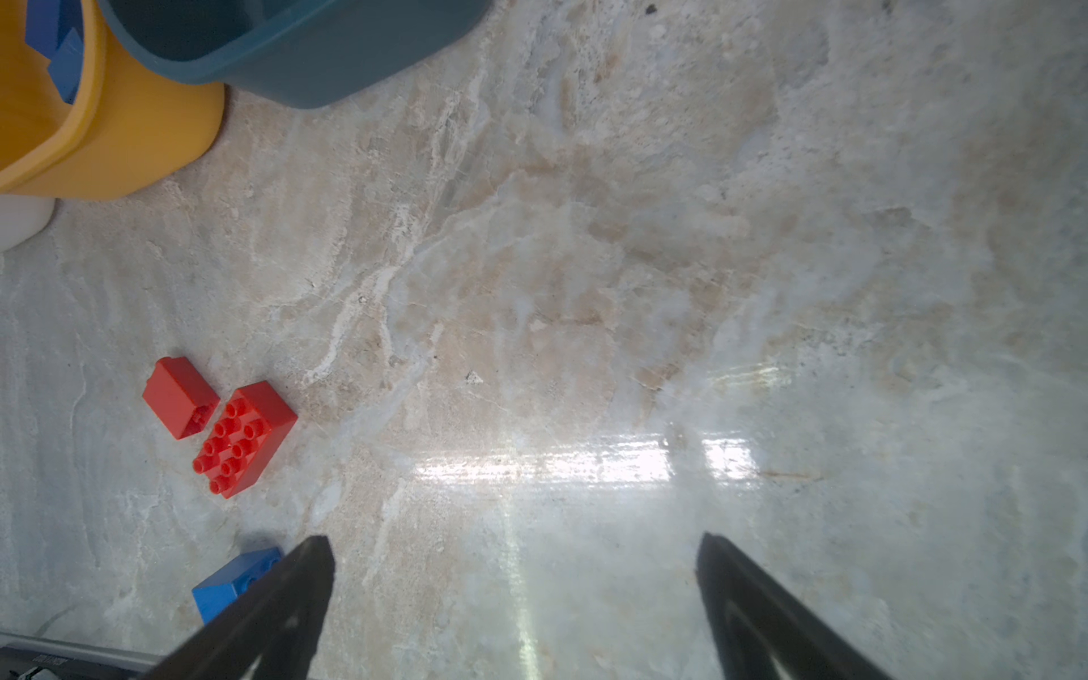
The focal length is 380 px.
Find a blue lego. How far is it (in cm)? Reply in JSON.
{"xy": [221, 589], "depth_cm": 22.9}
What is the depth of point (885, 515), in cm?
15.3
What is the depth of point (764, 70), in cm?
14.4
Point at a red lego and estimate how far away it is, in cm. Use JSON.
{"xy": [255, 423], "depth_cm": 21.6}
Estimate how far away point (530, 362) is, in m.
0.19
